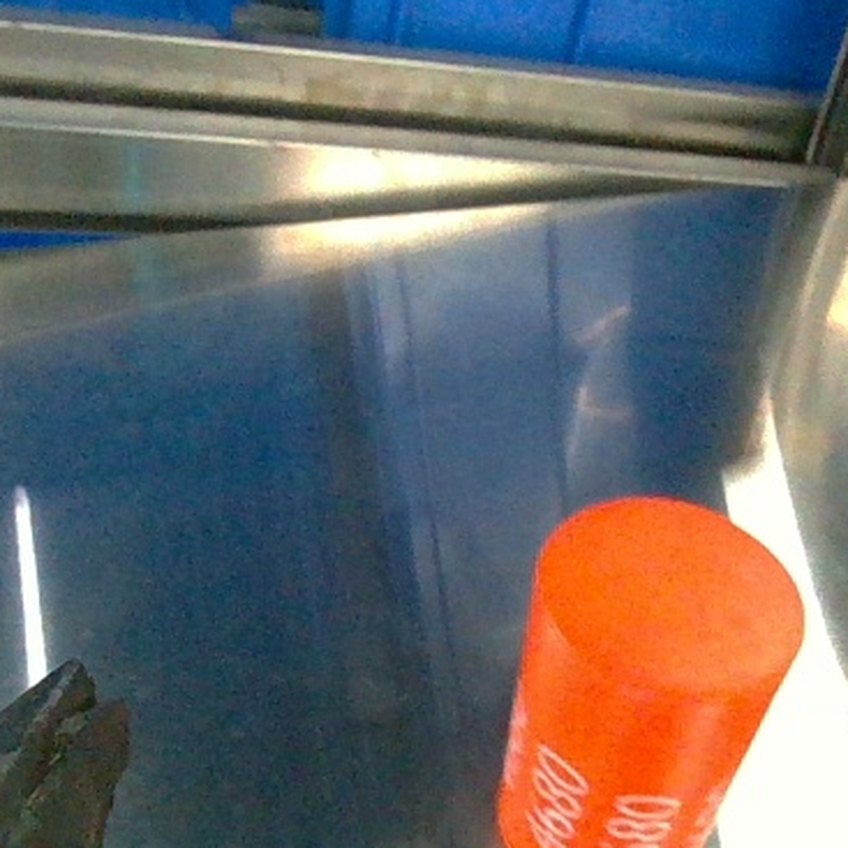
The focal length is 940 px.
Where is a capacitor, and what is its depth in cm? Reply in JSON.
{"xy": [655, 705], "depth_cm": 15.5}
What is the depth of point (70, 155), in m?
0.423
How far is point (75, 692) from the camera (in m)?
0.092
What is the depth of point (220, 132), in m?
0.445
